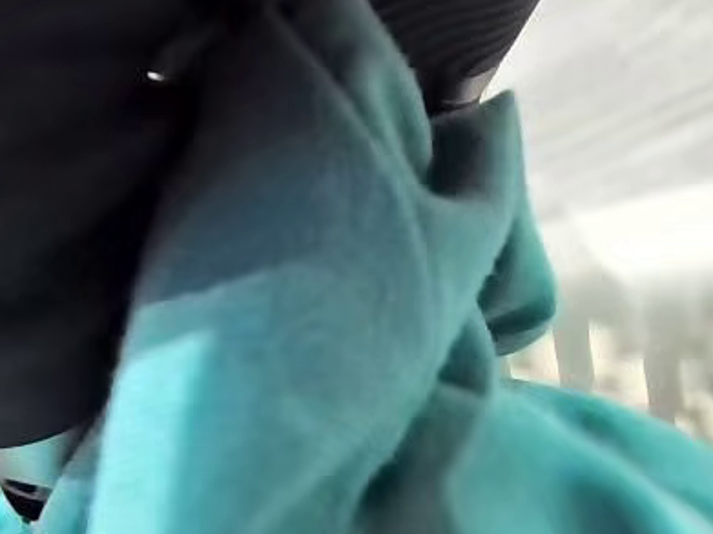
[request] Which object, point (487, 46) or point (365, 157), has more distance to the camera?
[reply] point (487, 46)
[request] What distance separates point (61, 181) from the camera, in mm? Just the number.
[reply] 53
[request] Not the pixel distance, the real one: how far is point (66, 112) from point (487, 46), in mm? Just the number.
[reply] 65
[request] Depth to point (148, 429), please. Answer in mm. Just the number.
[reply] 55
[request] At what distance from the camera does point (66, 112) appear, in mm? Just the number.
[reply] 49
